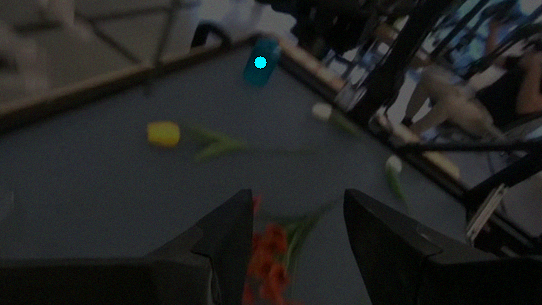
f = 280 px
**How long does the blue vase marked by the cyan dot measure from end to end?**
around 0.119 m

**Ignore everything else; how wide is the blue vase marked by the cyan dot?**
around 0.066 m

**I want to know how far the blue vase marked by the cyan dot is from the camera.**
around 0.623 m

